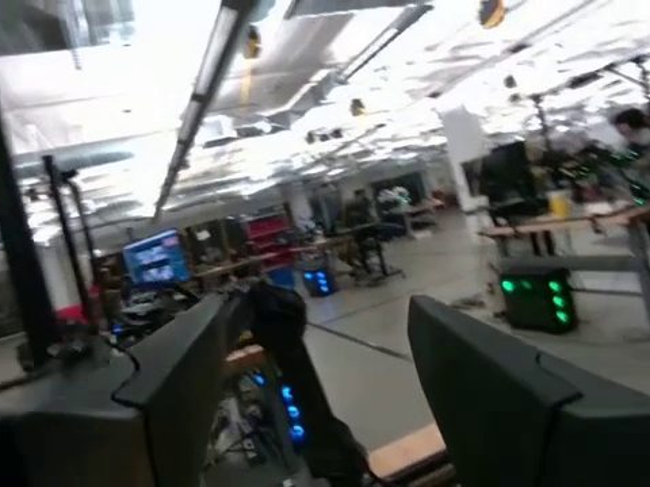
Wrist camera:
If you measured straight from pixel (634, 298) to pixel (207, 96) with a ruler, what would you get?
=> Estimated: 11.1 feet.
Okay, how far behind pixel (633, 38) does pixel (264, 171) sit?
=> Roughly 3.9 feet farther from the camera.
Give an estimate of the distance between pixel (555, 184) and pixel (264, 171).
=> 10.6 feet or so.
the depth at pixel (634, 298)?
=> Roughly 11.2 feet.
If you stretched a string from pixel (633, 38) straight to pixel (160, 48), how long would it be?
=> Roughly 14.3 feet in a straight line.
Which is further off, pixel (555, 184) or pixel (207, 96)?
=> Pixel (555, 184) is deeper.
